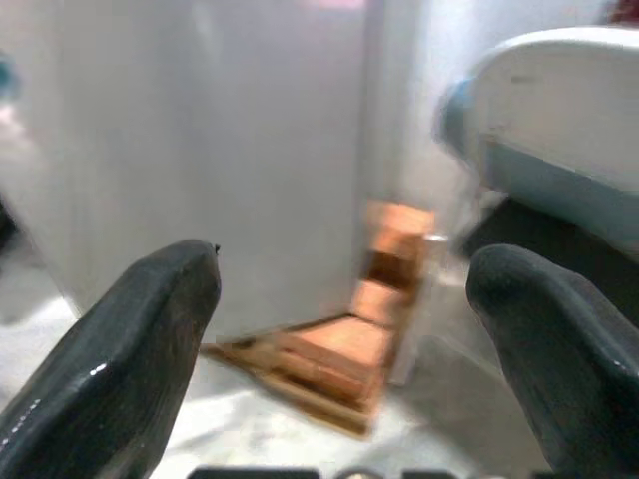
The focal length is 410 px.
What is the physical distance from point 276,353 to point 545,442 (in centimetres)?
96.9

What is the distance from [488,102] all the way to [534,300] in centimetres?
39.4

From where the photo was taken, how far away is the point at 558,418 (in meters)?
0.070

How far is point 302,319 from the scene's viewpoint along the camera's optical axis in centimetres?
78.9

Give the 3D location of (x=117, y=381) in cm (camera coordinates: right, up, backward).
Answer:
(-2.9, -2.0, -5.8)

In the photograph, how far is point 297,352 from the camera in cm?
86.4

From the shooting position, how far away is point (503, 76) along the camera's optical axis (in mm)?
386

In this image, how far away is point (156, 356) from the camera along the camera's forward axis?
0.068 meters

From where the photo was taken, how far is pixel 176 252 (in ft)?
0.272

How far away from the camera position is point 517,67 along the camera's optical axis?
373 mm

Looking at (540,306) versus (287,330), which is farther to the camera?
(287,330)

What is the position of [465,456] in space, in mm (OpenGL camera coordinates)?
(300, -446, -835)

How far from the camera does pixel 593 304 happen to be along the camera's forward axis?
2.68 inches

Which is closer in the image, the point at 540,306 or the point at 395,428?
the point at 540,306

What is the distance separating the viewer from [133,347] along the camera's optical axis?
0.061 metres

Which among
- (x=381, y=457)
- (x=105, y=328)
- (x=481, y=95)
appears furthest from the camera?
(x=381, y=457)

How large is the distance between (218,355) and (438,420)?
541 millimetres

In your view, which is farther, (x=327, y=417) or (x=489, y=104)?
(x=327, y=417)

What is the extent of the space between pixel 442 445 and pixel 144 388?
92.9cm

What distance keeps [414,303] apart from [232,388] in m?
0.467

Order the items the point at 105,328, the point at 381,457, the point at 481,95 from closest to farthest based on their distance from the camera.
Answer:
1. the point at 105,328
2. the point at 481,95
3. the point at 381,457

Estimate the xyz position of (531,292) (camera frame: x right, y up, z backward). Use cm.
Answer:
(4.1, -1.0, -7.9)
